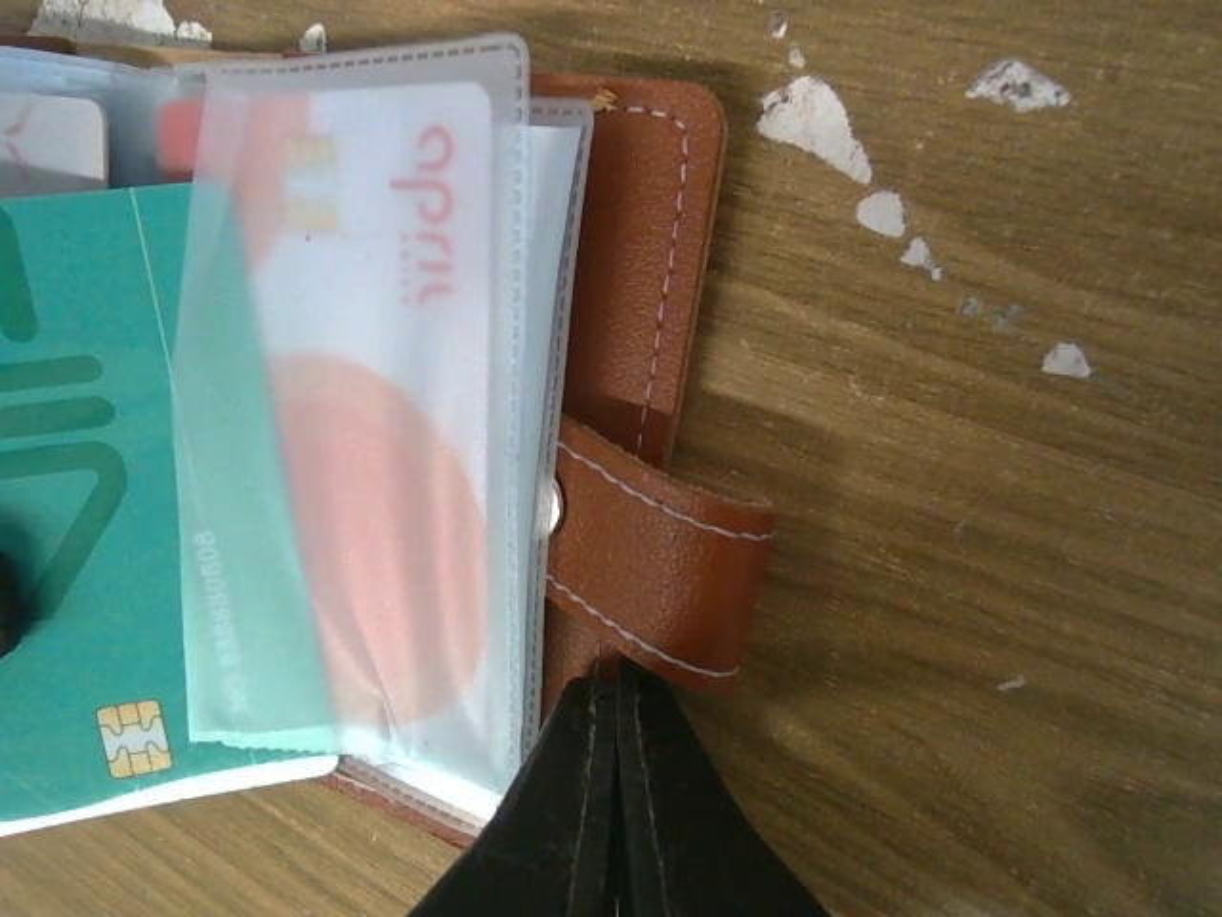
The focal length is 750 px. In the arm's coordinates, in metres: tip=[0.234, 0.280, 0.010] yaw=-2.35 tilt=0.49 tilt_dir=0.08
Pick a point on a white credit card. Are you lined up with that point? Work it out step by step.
White credit card: pixel (52, 134)
Going straight down, the gripper lands at: (624, 710)
Offset right in the image ≈ -0.079 m
Offset up in the image ≈ 0.078 m
Image right, in the arm's axes = (cos(yaw), sin(yaw)) = (cos(-2.35), sin(-2.35)) = (-0.703, -0.711)
Image up, in the arm's axes = (-sin(yaw), cos(yaw)) = (0.711, -0.703)
Move = offset right · image right + offset up · image up = -0.079 · (-0.703, -0.711) + 0.078 · (0.711, -0.703) = (0.111, 0.001) m
Goal = tip + move = (0.234, 0.280) + (0.111, 0.001) = (0.345, 0.281) m
Length of the move = √(0.111² + 0.001²) = 0.111 m
Lined up (within 0.02 m)? 0.111 ≥ 0.02, so no
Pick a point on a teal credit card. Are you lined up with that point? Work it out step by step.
Teal credit card: pixel (96, 744)
Going straight down, the gripper lands at: (624, 710)
Offset right in the image ≈ -0.072 m
Offset up in the image ≈ -0.008 m
Image right, in the arm's axes = (cos(yaw), sin(yaw)) = (cos(-2.35), sin(-2.35)) = (-0.703, -0.711)
Image up, in the arm's axes = (-sin(yaw), cos(yaw)) = (0.711, -0.703)
Move = offset right · image right + offset up · image up = -0.072 · (-0.703, -0.711) + (-0.008) · (0.711, -0.703) = (0.045, 0.057) m
Goal = tip + move = (0.234, 0.280) + (0.045, 0.057) = (0.279, 0.337) m
Length of the move = √(0.045² + 0.057²) = 0.073 m
Lined up (within 0.02 m)? 0.073 ≥ 0.02, so no
